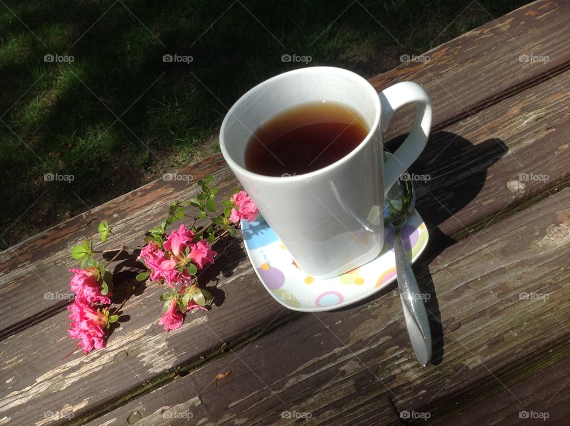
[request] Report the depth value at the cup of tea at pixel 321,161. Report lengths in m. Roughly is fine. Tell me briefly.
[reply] 0.41 m.
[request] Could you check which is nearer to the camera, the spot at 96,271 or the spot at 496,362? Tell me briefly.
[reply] The spot at 496,362 is the nearer one.
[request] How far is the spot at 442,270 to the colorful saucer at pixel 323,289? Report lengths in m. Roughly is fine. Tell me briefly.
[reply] It's about 0.07 m.
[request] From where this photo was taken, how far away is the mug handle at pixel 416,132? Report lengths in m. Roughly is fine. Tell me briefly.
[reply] Close to 0.40 m.
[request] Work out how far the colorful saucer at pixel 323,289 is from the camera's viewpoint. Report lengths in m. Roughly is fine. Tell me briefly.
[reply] About 0.43 m from the camera.
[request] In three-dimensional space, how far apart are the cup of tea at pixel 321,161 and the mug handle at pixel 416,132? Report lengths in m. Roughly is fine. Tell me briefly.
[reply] My estimate is 0.06 m.
